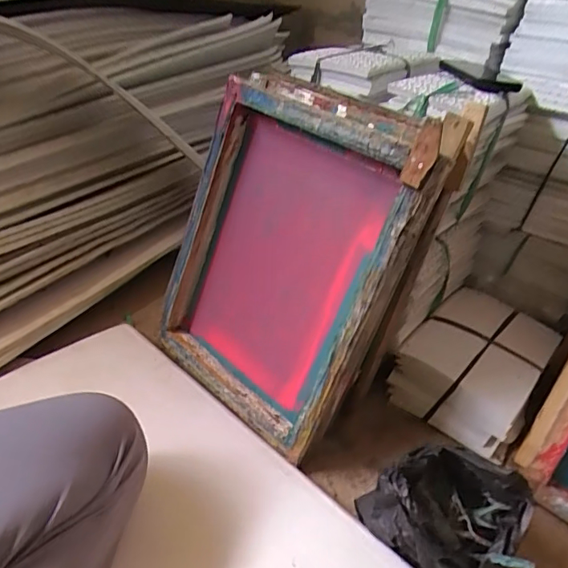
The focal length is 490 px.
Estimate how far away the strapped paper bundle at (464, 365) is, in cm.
87.2
